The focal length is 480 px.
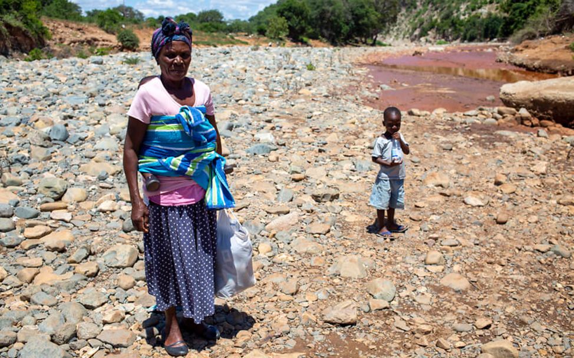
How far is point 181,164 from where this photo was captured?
2264 mm

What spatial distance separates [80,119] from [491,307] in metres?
5.38

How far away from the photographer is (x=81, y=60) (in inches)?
453

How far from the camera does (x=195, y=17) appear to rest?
54.2m

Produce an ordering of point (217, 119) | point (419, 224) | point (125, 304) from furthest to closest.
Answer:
point (217, 119)
point (419, 224)
point (125, 304)

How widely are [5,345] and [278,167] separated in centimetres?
325

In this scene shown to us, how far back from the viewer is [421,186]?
5.00 m

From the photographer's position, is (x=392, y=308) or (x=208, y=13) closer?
(x=392, y=308)

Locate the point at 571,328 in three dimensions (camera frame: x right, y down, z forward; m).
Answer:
(1.66, 0.88, 2.81)

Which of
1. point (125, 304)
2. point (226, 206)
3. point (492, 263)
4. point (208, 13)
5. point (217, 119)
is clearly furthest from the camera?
point (208, 13)

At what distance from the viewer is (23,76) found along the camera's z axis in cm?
878

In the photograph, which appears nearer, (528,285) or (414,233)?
(528,285)

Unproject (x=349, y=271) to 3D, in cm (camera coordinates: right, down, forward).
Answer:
(44, 65, 342)

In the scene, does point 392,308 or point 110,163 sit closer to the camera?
point 392,308

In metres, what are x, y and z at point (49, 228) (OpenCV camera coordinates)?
(-1.80, 0.37, 3.66)

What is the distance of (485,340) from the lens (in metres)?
2.72

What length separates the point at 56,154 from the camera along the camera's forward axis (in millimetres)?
5176

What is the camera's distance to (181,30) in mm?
2213

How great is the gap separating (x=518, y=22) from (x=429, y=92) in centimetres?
2758

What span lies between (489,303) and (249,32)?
42.2 metres

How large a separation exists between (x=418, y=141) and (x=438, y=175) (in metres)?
1.31

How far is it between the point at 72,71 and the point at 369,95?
596cm

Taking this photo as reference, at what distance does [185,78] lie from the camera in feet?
7.63
